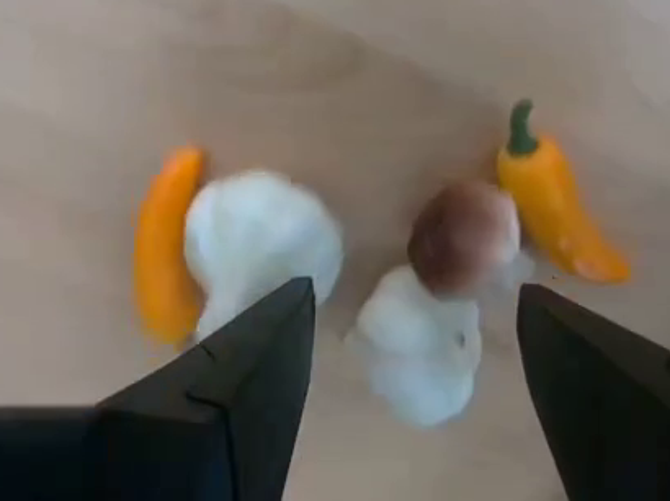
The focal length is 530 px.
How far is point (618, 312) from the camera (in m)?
0.14
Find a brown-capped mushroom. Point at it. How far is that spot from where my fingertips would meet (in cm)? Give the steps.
Where the fingertips would meet: pixel (422, 301), depth: about 10.9 cm
Brown-capped mushroom: pixel (464, 232), depth: about 10.2 cm
Ahead = object depth - fingertip depth = 10.2 - 10.9 = -0.7 cm
Right of the fingertips: about 0.8 cm
Down from the fingertips: about -1.4 cm
Straight-line distance = sqrt(ahead^2 + right^2 + down^2) = sqrt((-0.7)^2 + 0.8^2 + (-1.4)^2) = 1.8 cm
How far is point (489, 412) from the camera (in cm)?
16.4
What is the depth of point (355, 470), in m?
0.18
